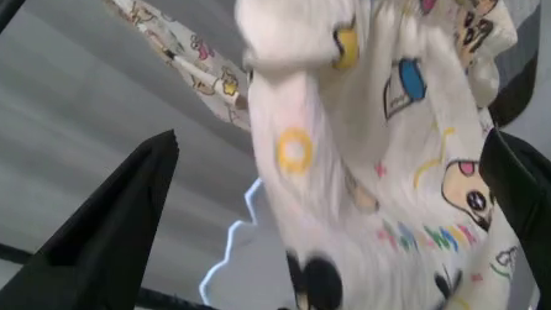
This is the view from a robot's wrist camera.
Depth-wise, the surface at (180, 253) or the surface at (504, 111): which comes first? -> the surface at (504, 111)
How far is the surface at (547, 16) located from the surface at (504, 111), in metres? -> around 0.41 m
If I'm looking through this camera, how far away is the surface at (168, 80), in metres? -> around 1.33 m
